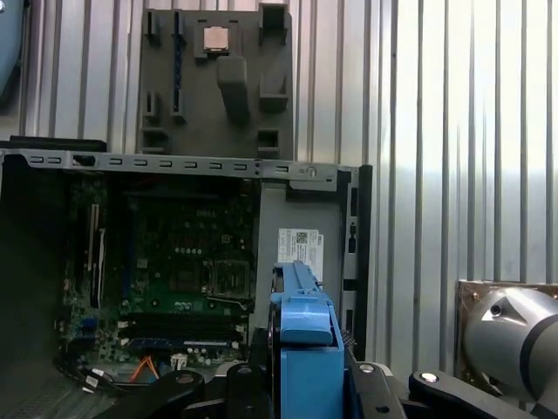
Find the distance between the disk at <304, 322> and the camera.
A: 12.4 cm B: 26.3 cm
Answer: A
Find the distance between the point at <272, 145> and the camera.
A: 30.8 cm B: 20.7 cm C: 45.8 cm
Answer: C
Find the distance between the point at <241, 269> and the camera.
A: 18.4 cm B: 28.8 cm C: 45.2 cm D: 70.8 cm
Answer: C
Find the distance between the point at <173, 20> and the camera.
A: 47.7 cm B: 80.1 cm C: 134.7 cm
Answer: A
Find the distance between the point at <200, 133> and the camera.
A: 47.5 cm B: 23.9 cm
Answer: A
